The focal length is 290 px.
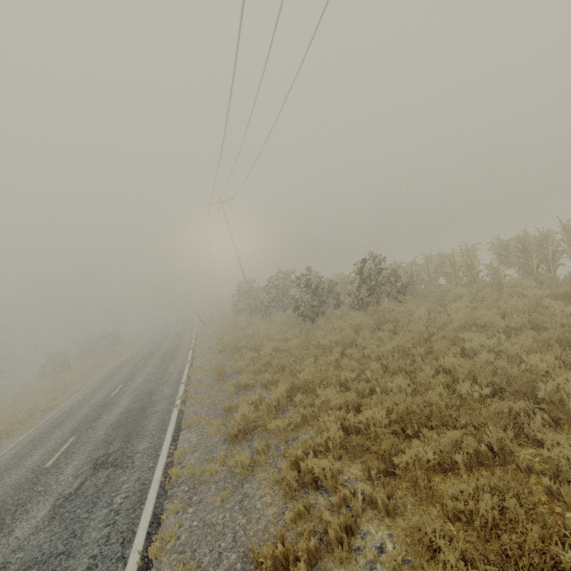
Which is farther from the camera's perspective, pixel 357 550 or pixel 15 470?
pixel 15 470

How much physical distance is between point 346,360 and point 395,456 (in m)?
4.45

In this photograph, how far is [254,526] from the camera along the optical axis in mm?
4266

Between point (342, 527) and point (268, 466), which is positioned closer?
point (342, 527)

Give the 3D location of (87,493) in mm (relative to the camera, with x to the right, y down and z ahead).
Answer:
(-4305, 4538, 6219)

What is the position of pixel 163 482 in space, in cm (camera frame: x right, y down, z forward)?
(-253, 408, 593)

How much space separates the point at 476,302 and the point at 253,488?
8.90 metres

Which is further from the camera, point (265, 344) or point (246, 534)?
point (265, 344)

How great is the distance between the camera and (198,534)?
445 centimetres

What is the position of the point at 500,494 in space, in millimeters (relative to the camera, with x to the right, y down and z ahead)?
(2711, 2644, 3607)

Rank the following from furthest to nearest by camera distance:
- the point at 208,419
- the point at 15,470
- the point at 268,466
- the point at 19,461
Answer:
the point at 19,461, the point at 15,470, the point at 208,419, the point at 268,466

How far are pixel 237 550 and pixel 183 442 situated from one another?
13.3 ft

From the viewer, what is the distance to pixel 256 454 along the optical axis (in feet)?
19.5

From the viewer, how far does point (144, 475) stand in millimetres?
6270

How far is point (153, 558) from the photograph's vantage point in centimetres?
417

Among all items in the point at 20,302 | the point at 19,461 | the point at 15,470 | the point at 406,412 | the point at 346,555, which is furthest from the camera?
the point at 20,302

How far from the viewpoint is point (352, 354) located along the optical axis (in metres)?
9.37

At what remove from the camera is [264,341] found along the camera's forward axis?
564 inches

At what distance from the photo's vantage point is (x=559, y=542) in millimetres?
2771
